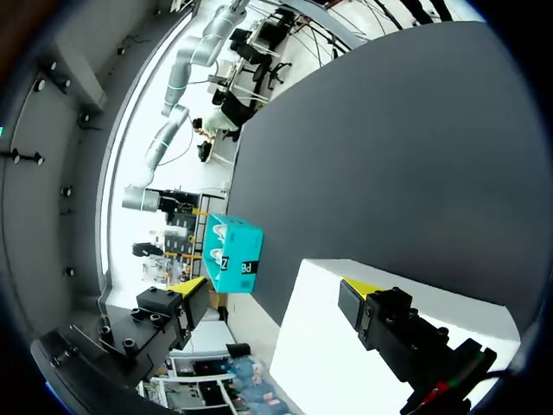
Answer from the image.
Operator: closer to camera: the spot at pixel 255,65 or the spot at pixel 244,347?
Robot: The spot at pixel 244,347.
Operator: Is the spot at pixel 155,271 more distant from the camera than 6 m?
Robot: Nope.
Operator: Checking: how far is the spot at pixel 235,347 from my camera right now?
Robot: Roughly 2.13 m.
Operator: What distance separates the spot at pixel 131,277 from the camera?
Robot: Roughly 2.70 m.
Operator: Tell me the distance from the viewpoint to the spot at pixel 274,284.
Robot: Roughly 0.61 m.
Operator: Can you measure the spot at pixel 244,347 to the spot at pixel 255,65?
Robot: Roughly 5.52 m.
